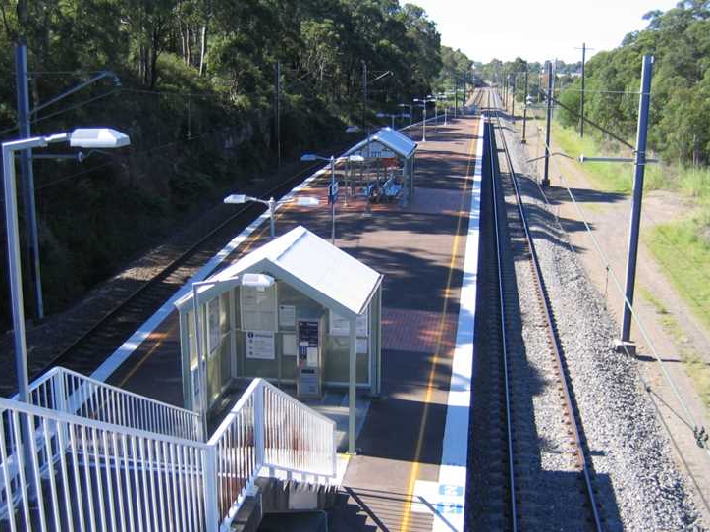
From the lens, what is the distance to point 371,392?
46.2ft

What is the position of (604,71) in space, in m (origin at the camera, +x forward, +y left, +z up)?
(79.57, -24.42, 19.10)

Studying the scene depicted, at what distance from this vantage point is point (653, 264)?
27.2m

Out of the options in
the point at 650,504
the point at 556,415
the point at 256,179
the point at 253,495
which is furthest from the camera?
the point at 256,179

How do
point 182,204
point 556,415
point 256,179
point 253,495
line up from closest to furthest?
point 253,495 → point 556,415 → point 182,204 → point 256,179

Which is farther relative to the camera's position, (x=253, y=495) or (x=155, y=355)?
(x=155, y=355)

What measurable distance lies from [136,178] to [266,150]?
16552mm

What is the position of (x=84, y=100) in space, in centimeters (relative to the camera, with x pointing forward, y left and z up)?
(2700, 908, 556)

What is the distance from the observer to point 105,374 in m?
15.1

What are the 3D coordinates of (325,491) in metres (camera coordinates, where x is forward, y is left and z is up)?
(10.14, 0.37, -2.83)

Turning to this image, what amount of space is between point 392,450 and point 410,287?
924 centimetres

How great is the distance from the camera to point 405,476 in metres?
11.5

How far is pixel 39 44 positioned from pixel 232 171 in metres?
15.7

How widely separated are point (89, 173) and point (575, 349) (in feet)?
56.6

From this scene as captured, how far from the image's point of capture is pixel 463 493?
432 inches

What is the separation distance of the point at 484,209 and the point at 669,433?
2075 cm

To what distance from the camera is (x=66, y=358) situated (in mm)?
15793

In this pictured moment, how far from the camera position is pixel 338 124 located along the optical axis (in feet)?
209

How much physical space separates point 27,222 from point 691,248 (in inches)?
856

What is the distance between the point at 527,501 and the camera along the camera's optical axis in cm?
1185

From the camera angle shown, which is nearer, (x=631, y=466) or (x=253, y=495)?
(x=253, y=495)

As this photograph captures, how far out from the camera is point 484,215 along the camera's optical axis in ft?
110

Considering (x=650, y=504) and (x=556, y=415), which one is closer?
(x=650, y=504)
